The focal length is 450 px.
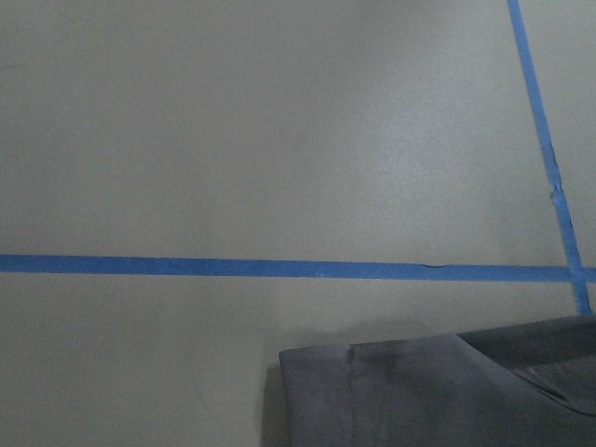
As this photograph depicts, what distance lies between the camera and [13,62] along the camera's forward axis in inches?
11.51

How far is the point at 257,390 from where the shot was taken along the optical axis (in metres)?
0.241

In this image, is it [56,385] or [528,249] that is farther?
[528,249]

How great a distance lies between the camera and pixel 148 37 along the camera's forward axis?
0.311m

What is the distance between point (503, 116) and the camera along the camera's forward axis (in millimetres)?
323

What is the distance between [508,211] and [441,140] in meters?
0.064

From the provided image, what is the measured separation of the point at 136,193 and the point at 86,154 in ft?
0.137

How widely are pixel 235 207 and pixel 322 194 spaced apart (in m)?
0.055

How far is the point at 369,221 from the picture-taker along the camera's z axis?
0.282m

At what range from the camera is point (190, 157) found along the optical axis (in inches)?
11.18

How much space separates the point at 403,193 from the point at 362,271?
0.061m

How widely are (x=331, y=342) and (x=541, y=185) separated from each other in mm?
183

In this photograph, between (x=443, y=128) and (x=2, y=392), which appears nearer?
(x=2, y=392)

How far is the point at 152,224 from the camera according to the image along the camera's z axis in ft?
0.874

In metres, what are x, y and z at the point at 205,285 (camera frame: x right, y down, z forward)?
(-0.053, 0.036, 0.257)

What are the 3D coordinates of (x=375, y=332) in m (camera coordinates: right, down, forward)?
(0.045, 0.063, 0.259)

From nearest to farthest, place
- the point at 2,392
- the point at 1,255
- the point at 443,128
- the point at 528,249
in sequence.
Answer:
the point at 2,392, the point at 1,255, the point at 528,249, the point at 443,128

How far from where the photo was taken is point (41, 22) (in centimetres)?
30.5

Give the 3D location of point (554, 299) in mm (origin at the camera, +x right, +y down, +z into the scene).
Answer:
(160, 48, 279)

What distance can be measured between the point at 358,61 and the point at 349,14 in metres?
0.042

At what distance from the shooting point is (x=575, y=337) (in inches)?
10.73

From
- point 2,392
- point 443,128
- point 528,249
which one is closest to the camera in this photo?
point 2,392

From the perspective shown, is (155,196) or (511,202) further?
(511,202)
